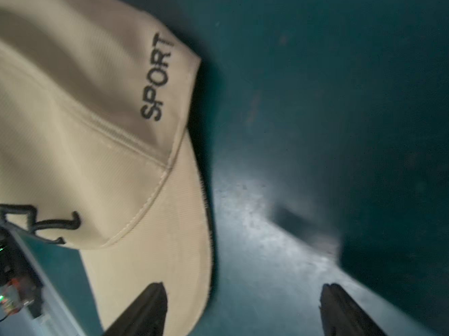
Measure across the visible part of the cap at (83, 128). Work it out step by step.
Actual size ~ 14.9 cm
Edge pixels: (4, 223), (168, 30)
Size in the image = sqrt((168 - 4)**2 + (223 - 30)**2) = 253 px
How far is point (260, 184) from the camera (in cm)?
12.3
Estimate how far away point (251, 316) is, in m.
0.14
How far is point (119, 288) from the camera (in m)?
0.19
